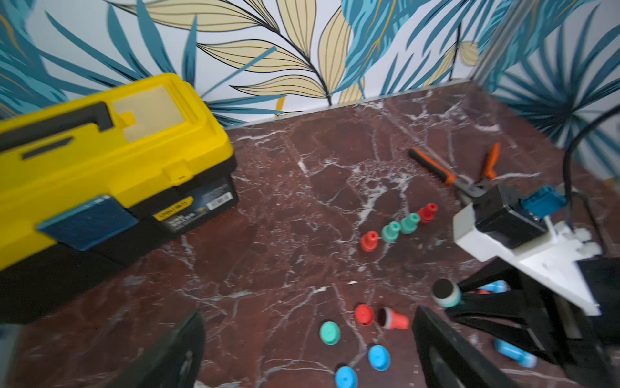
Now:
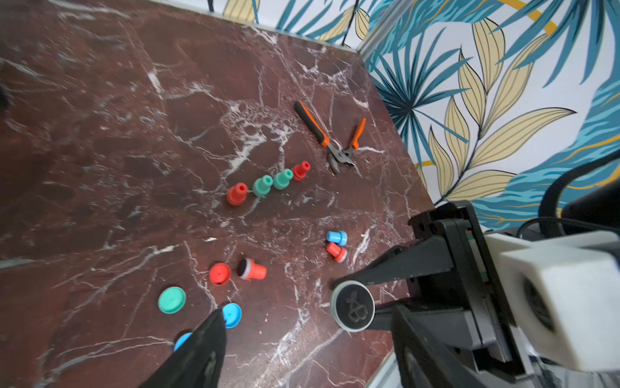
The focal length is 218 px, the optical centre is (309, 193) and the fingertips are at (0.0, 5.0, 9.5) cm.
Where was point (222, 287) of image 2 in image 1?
[367, 328]
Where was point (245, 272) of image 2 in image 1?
[387, 322]
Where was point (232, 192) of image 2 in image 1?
[365, 240]
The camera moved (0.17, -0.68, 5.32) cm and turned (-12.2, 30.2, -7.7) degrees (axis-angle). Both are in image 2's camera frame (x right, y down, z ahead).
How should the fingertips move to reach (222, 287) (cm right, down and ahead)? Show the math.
Same point in image 1: (367, 328)
Lens distortion: small, but non-square pixels can throw off triangulation
Depth ≈ 29.2 cm
Right of the camera ≈ -11.7 cm
Down from the camera ≈ 11.9 cm
From the fingertips = (right, down, depth) - fingertips = (-11.7, 11.9, 29.2) - (0.0, 5.0, 9.5) = (-11.7, 6.9, 19.7) cm
Between the fingers? no
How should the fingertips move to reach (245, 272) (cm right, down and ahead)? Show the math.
Same point in image 1: (387, 322)
Lens distortion: small, but non-square pixels can throw off triangulation
Depth ≈ 29.0 cm
Right of the camera ≈ -8.6 cm
Down from the camera ≈ 9.9 cm
From the fingertips = (right, down, depth) - fingertips = (-8.6, 9.9, 29.0) - (0.0, 5.0, 9.5) = (-8.6, 4.9, 19.5) cm
Between the fingers? no
